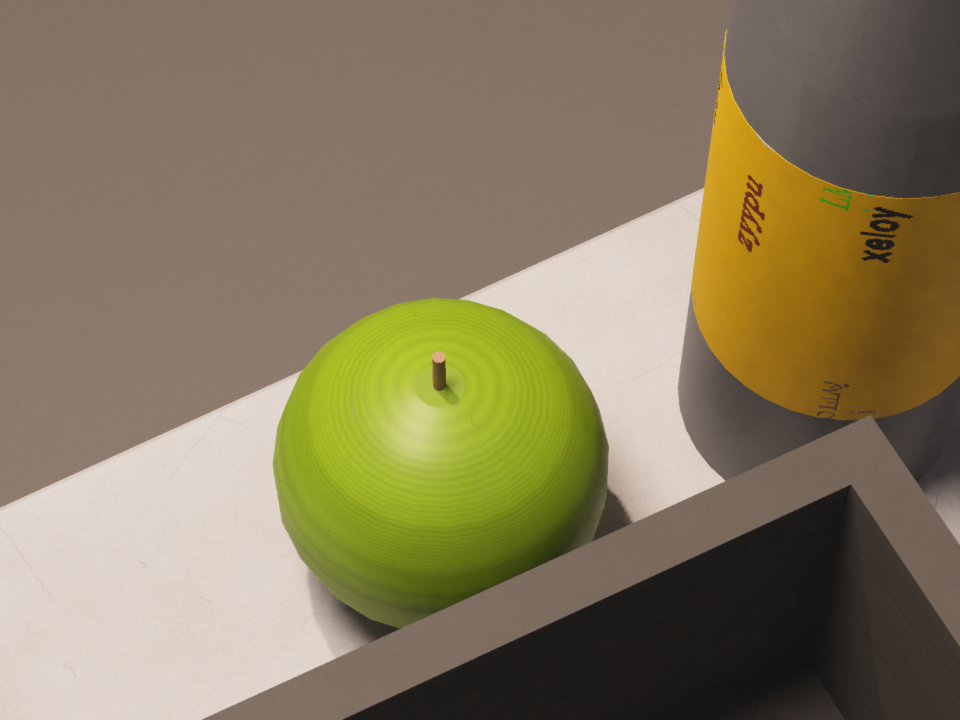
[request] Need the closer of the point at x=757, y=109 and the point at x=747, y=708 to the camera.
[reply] the point at x=757, y=109
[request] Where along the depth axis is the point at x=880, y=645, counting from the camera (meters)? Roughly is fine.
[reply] 0.45 metres
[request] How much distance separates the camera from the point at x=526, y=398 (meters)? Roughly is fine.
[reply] 0.46 metres
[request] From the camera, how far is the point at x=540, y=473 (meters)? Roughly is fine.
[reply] 0.45 metres
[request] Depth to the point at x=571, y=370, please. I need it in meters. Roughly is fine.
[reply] 0.47 metres
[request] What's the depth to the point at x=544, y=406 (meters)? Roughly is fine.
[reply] 0.46 metres
